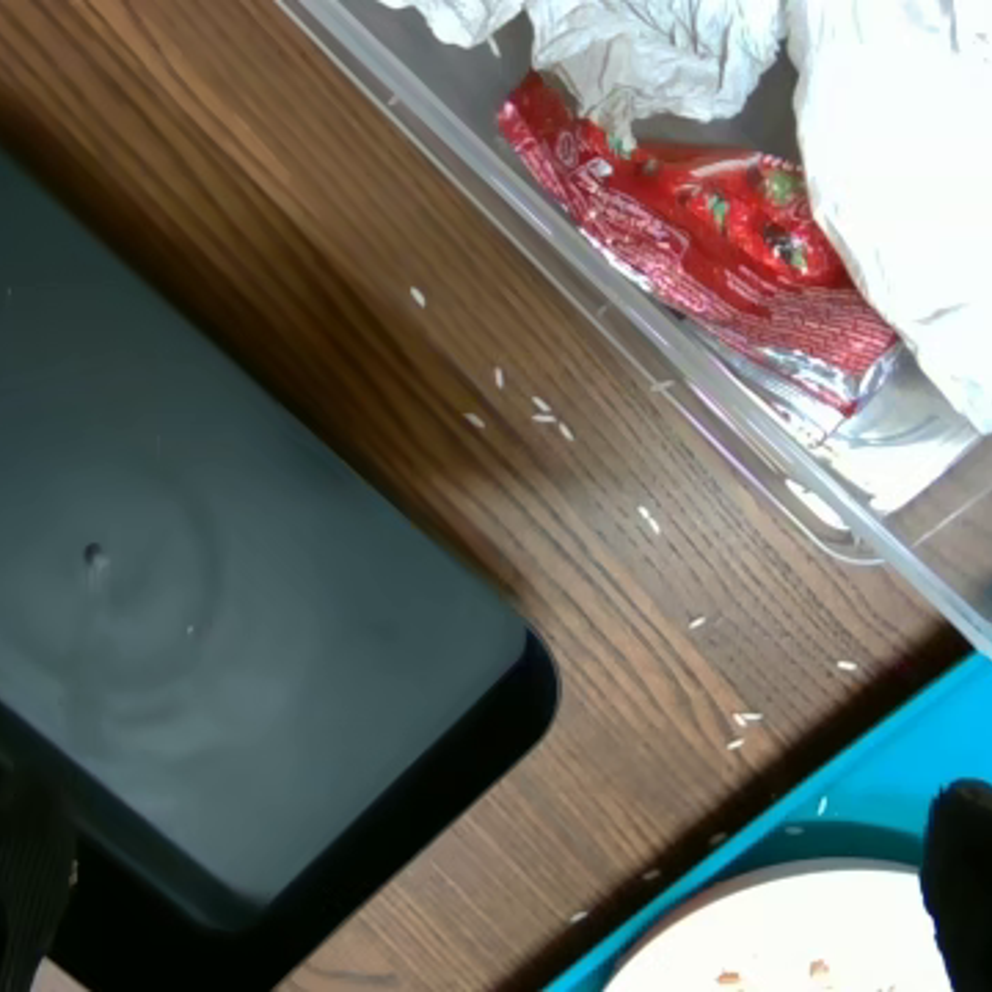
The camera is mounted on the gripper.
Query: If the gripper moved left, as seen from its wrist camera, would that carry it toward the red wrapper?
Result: No.
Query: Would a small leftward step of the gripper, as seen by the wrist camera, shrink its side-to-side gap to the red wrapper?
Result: No.
